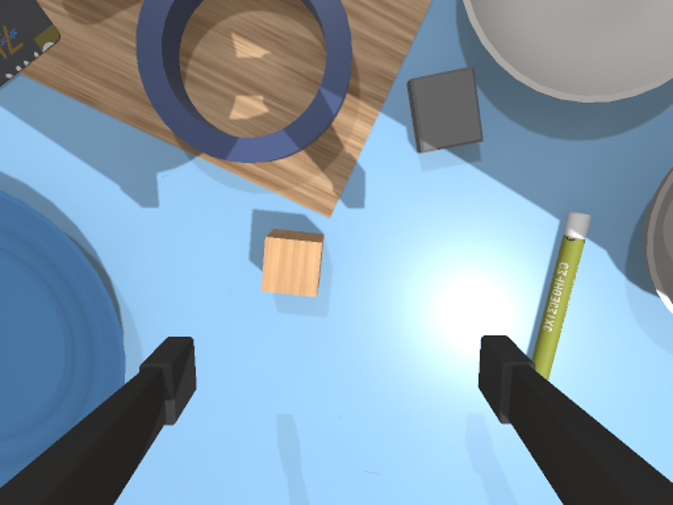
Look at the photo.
Looking through the camera, the cube at <292, 262> is about 23.5 cm away.
The photo places the block at <444, 109> at a depth of 23.1 cm.
The segment joining the pen at <560, 291> and the surface at <471, 157> has a length of 8.6 cm.
The depth of the surface at <471, 157> is 25.1 cm.
Looking through the camera, the pen at <560, 291> is about 25.3 cm away.
The 3D distance between the surface at <245, 79> and the surface at <113, 30> comes to 7.0 cm.
The distance separating the cube at <292, 262> and the block at <444, 109> is roughly 10.5 cm.
